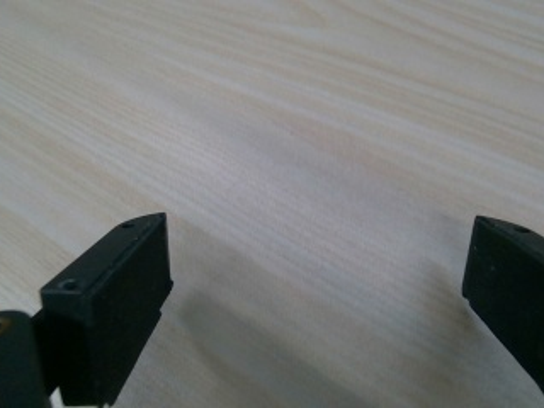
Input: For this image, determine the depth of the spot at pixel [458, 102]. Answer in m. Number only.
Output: 0.135
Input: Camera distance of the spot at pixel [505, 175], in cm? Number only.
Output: 12.0
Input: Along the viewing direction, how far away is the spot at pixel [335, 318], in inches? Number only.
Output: 4.1
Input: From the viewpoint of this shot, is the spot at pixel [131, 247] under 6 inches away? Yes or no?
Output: Yes.
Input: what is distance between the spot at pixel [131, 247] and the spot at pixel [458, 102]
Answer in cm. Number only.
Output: 12.3
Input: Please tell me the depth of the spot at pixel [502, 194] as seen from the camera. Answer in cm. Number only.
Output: 11.7
